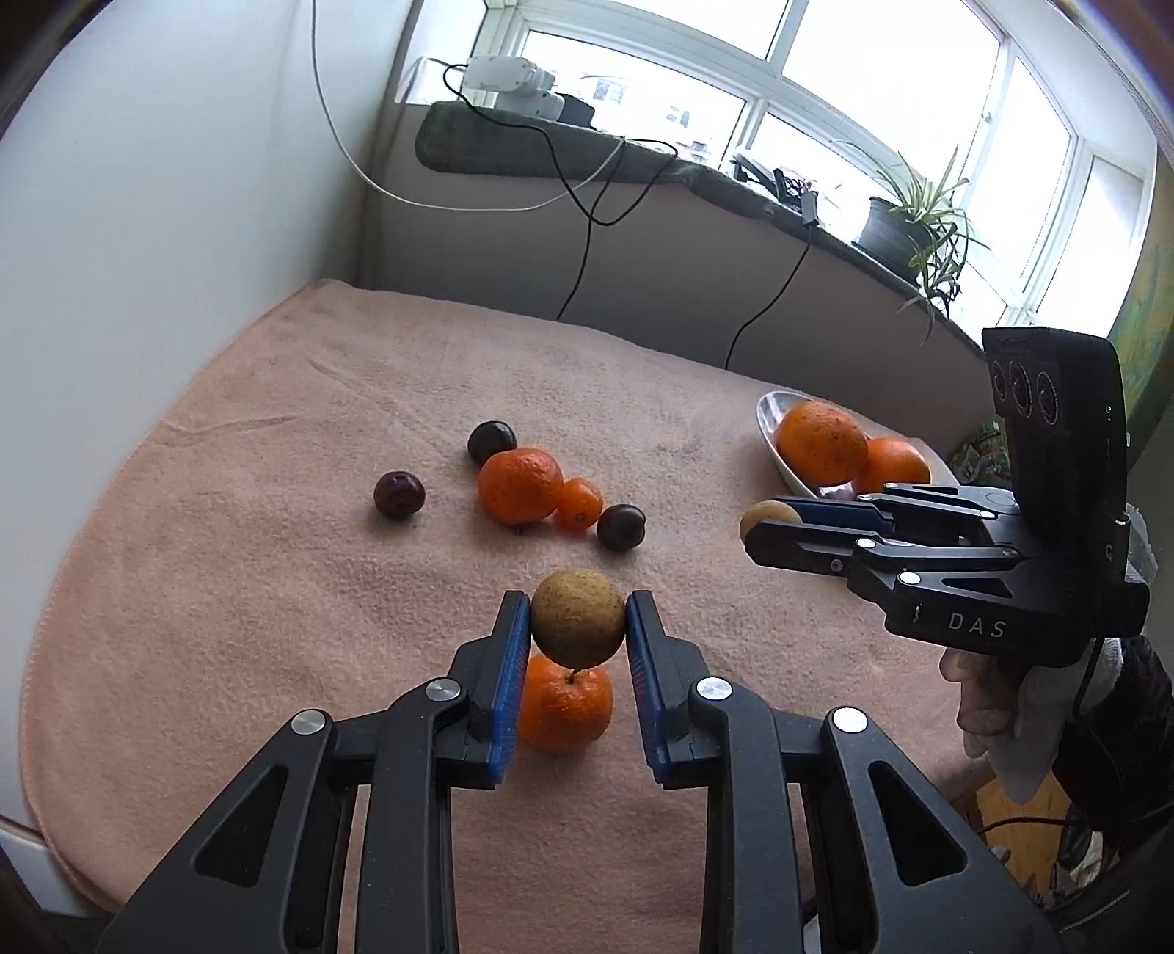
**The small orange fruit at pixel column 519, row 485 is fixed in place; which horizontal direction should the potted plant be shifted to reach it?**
left

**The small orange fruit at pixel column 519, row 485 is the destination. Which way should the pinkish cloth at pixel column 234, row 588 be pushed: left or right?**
right

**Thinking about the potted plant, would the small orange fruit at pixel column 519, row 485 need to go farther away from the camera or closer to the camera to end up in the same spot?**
farther

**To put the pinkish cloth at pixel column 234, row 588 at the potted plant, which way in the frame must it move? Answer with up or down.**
up

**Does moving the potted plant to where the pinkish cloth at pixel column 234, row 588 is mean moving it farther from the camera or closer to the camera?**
closer

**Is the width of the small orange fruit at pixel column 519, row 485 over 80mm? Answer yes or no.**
no

